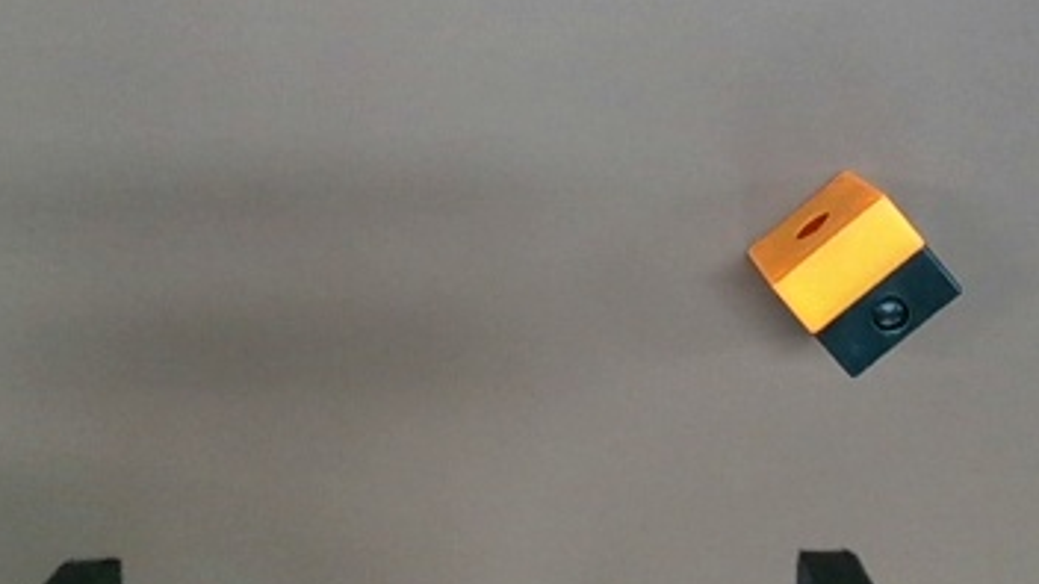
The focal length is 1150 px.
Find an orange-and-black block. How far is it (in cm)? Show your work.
Pixel: (857, 272)
Edges: (800, 206), (907, 335)
Apparent size = √((907 - 800)² + (335 - 206)²) = 168 px
Actual size ≈ 9.1 cm
Depth = focal length · actual size / apparent size = 1150 · 9.1 / 168 = 62.3 cm
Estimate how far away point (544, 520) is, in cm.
67.4
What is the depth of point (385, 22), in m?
0.624
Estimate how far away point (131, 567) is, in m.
0.678
